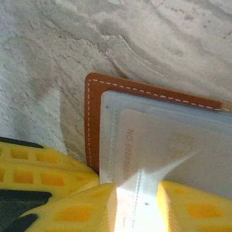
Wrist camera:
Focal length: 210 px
Which vertical adjustment, up or down in the camera picture, aims the jaws straight at the pale credit card located at x=141, y=139?
Answer:
up
